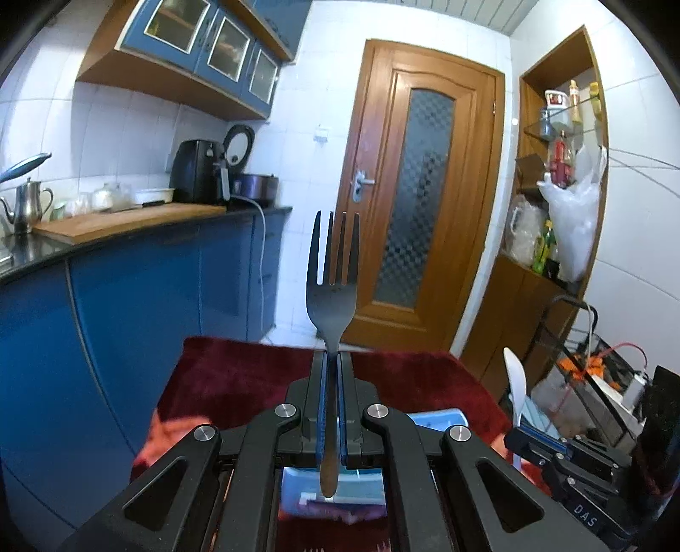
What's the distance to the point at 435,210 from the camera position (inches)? About 51.6 inches.
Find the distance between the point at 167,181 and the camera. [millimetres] About 1026 millimetres.
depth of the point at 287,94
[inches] About 48.2 inches.
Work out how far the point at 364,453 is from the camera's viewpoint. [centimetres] About 6.6 centimetres.
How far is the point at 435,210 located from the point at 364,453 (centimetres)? About 144.1 centimetres.
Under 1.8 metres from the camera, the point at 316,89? Yep.
